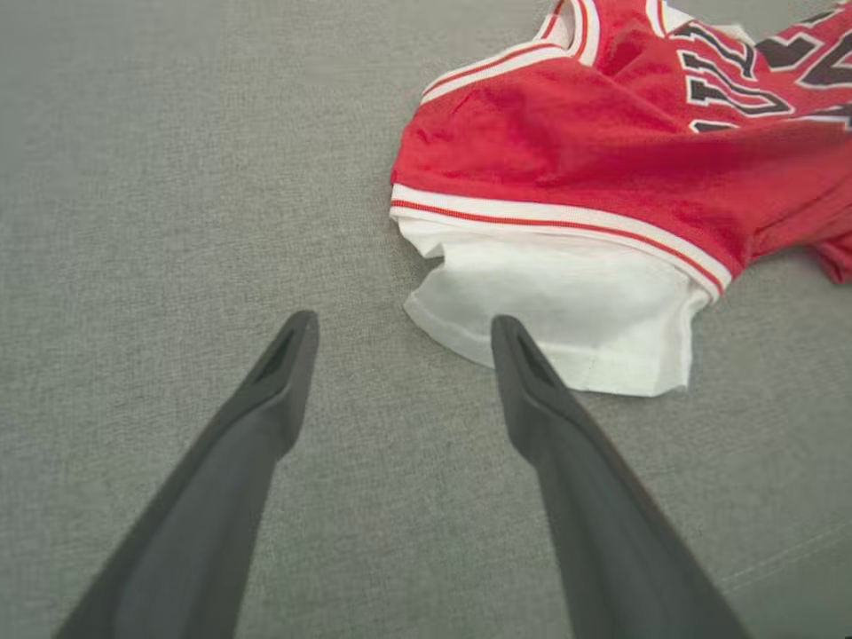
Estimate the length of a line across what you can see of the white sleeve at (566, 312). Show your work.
Physical size ≈ 12.2 cm
Opposite edges: (408, 296), (692, 325)
Size in pixels = √((692 − 408)² + (325 − 296)²) = 285 px
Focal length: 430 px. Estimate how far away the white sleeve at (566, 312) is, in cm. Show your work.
Depth = focal length × physical size ÷ size in pixels = 430 × 12.2 ÷ 285 = 18.4 cm
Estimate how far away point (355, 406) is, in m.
0.171
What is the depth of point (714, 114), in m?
0.193
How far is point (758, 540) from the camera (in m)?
0.173
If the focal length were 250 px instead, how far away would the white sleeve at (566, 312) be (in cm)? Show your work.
Depth = focal length × physical size ÷ size in pixels = 250 × 12.2 ÷ 285 = 10.7 cm
